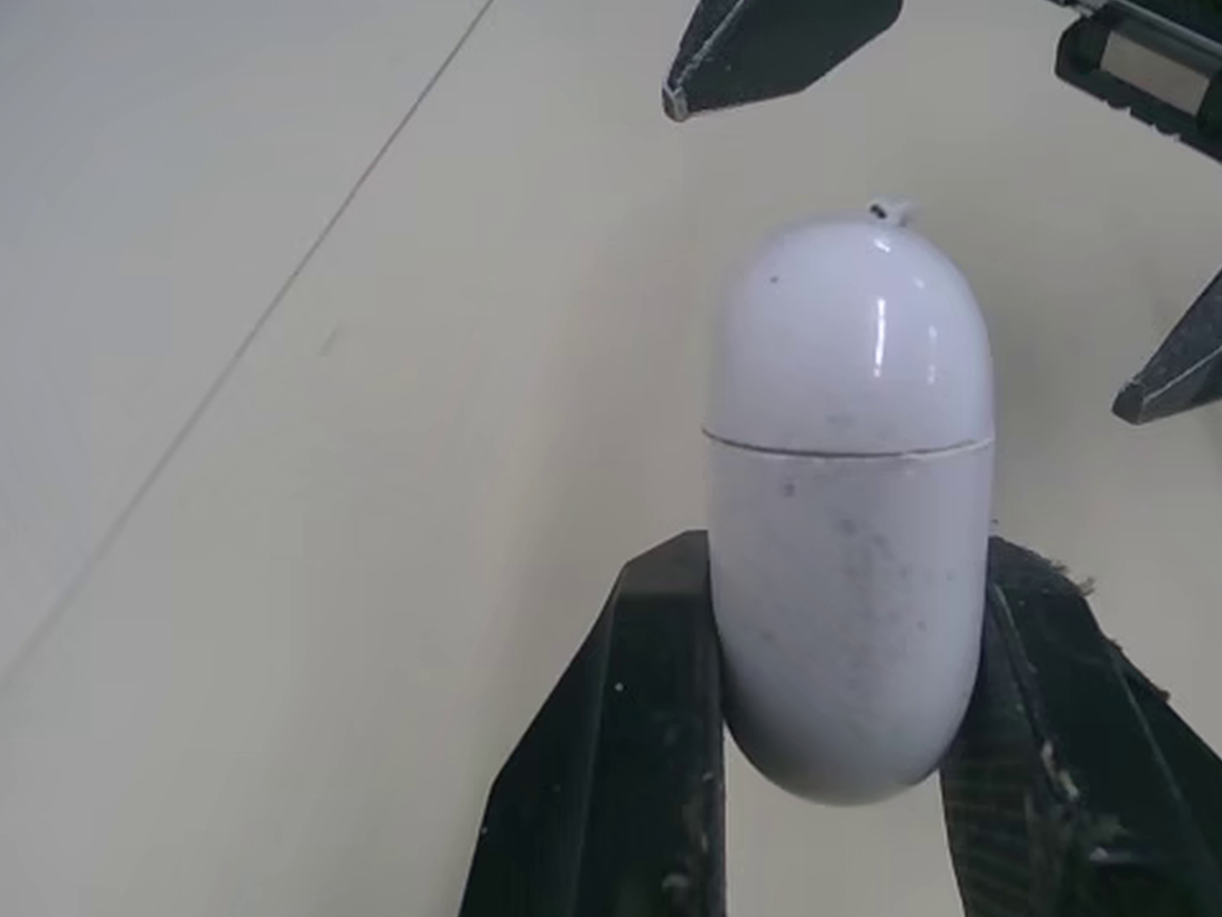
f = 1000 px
**Question:** Before I do anything, I need to know how wide the white earbud case at pixel (846, 505) is. (in cm) Reply in plain English.
**Answer:** Approximately 2.0 cm.

**Question:** Tell me the distance from the viewpoint to the white earbud case at pixel (846, 505). (in cm) Reply in plain English.
**Answer:** Approximately 6.6 cm.

